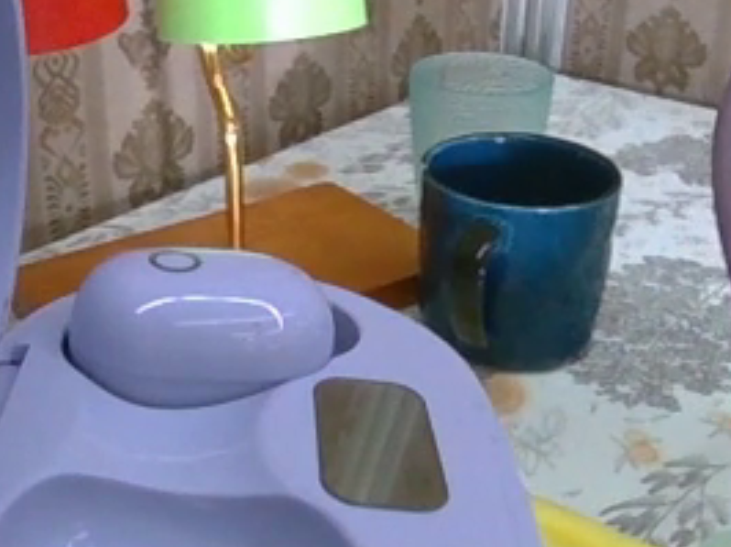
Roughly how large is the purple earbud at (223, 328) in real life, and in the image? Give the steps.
Actual span ≈ 2.1 cm
Opposite edges: (70, 328), (333, 328)
Span in the image = 333 − 70 = 263 px
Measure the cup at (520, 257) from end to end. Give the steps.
Actual span ≈ 11.5 cm
Opposite edges: (520, 136), (520, 369)
Span in the image = 369 − 136 = 233 px
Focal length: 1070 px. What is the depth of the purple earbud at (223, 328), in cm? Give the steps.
Distance from the camera = focal length × actual span ÷ span in the image = 1070 × 2.1 ÷ 263 = 8.5 cm
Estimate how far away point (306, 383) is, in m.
0.080
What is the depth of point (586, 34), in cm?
92.7
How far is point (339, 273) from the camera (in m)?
0.545
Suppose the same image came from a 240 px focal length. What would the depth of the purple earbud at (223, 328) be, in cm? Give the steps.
Distance from the camera = focal length × actual span ÷ span in the image = 240 × 2.1 ÷ 263 = 1.9 cm
